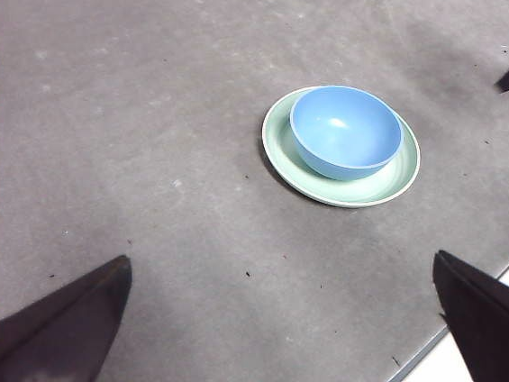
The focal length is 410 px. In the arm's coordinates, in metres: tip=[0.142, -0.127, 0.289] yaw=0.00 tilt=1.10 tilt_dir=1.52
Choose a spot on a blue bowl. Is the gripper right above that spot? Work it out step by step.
Blue bowl: pixel (348, 134)
Going straight down, the gripper lands: below the picture
Offset right in the picture ≈ 0.109 m
Offset up in the picture ≈ 0.332 m
Picture right, in the arm's axes = (cos(yaw), sin(yaw)) = (cos(0.00), sin(0.00)) = (1.000, 0.000)
Picture up, in the arm's axes = (-sin(yaw), cos(yaw)) = (0.000, 1.000)
Move = offset right * picture right + offset up * picture up = 0.109 * (1.000, 0.000) + 0.332 * (0.000, 1.000) = (0.109, 0.332) m
Goal = tip + move = (0.142, -0.127) + (0.109, 0.332) = (0.251, 0.205) m
Distance to move = sqrt(0.109^2 + 0.332^2) = 0.349 m
Lined up (within 0.02 m)? 0.349 >= 0.02, so no
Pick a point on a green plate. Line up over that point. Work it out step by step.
Green plate: pixel (372, 190)
Going straight down, the gripper lands: below the picture
Offset right in the picture ≈ 0.133 m
Offset up in the picture ≈ 0.251 m
Picture right, in the arm's axes = (cos(yaw), sin(yaw)) = (cos(0.00), sin(0.00)) = (1.000, 0.000)
Picture up, in the arm's axes = (-sin(yaw), cos(yaw)) = (0.000, 1.000)
Move = offset right * picture right + offset up * picture up = 0.133 * (1.000, 0.000) + 0.251 * (0.000, 1.000) = (0.133, 0.251) m
Goal = tip + move = (0.142, -0.127) + (0.133, 0.251) = (0.275, 0.124) m
Distance to move = sqrt(0.133^2 + 0.251^2) = 0.284 m
Lined up to begin with (within 0.02 m)? 0.284 >= 0.02, so no
